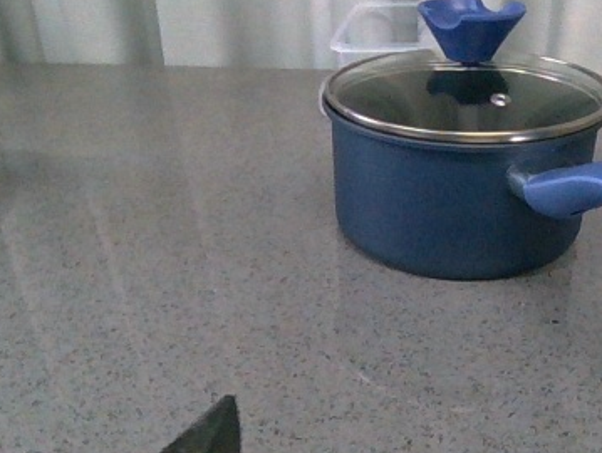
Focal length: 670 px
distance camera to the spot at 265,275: 39.7 cm
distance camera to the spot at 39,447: 28.8 cm
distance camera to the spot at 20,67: 86.8 cm
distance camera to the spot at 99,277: 40.9 cm
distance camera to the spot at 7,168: 57.5 cm
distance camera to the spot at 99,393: 31.5 cm
